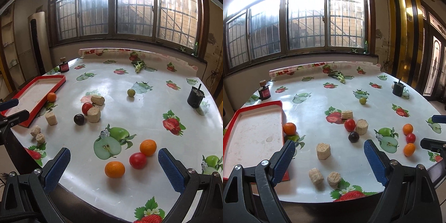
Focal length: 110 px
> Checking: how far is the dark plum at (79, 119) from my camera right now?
Roughly 25 centimetres.
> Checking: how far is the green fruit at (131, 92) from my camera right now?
Roughly 34 centimetres.
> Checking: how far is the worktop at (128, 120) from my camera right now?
Roughly 27 centimetres.
